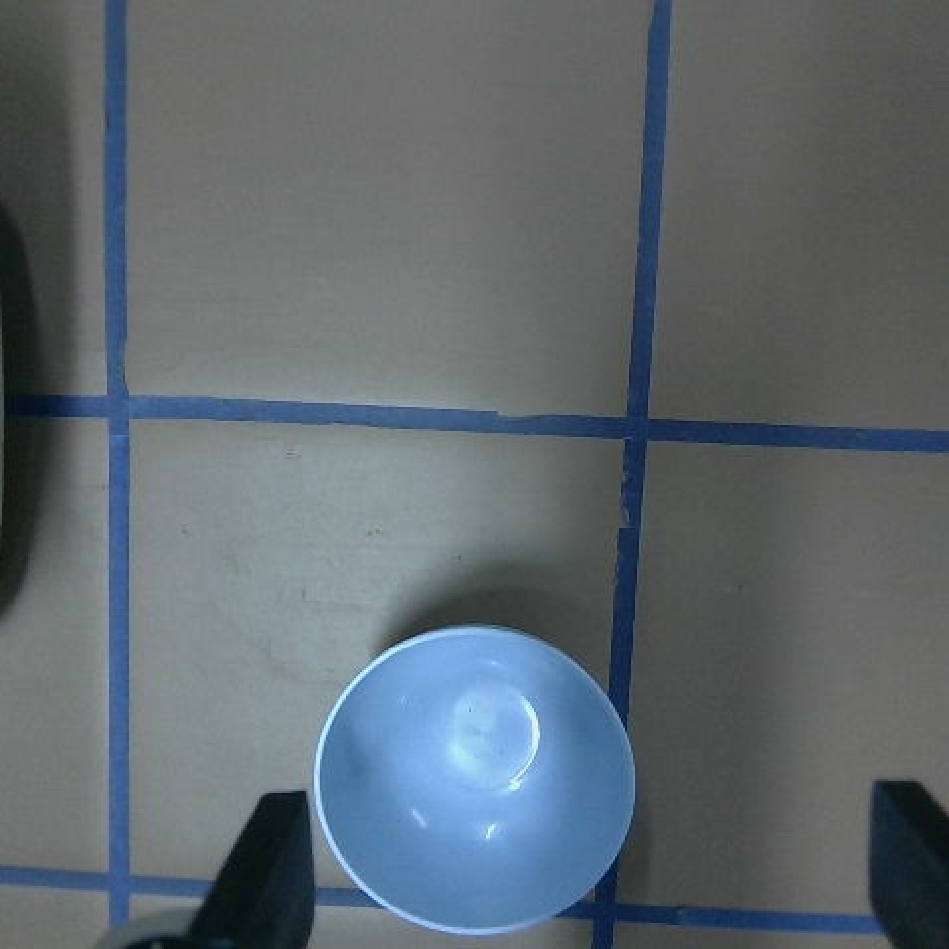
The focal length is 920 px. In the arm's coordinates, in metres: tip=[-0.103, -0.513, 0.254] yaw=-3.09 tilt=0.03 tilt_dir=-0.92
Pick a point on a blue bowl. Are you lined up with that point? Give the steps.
Blue bowl: at (475, 776)
Going straight down, the gripper lands at: (553, 548)
Error right in the picture ≈ -0.039 m
Error up in the picture ≈ -0.111 m
Picture right, in the arm's axes = (cos(yaw), sin(yaw)) = (cos(-3.09), sin(-3.09)) = (-0.999, -0.052)
Picture up, in the arm's axes = (-sin(yaw), cos(yaw)) = (0.052, -0.999)
Move = error right × picture right + error up × picture up = -0.039 × (-0.999, -0.052) + (-0.111) × (0.052, -0.999) = (0.033, 0.113) m
New position = tip + move = (-0.103, -0.513) + (0.033, 0.113) = (-0.070, -0.400) m
Length of the move = √(0.033² + 0.113²) = 0.118 m
Lined up (within 0.02 m)? 0.118 ≥ 0.02, so no
